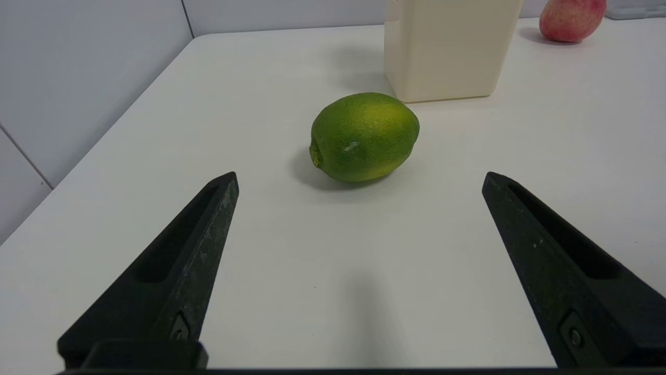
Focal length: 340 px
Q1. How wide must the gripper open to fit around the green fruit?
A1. about 84 millimeters

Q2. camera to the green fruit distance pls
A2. about 246 millimeters

